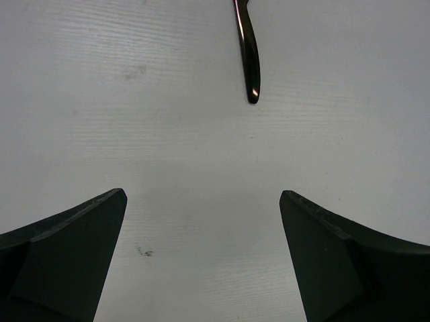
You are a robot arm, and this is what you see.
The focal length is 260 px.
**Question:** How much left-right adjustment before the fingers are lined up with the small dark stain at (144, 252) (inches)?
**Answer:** left: 2.7

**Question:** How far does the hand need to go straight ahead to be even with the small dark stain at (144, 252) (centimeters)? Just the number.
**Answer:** 2.5

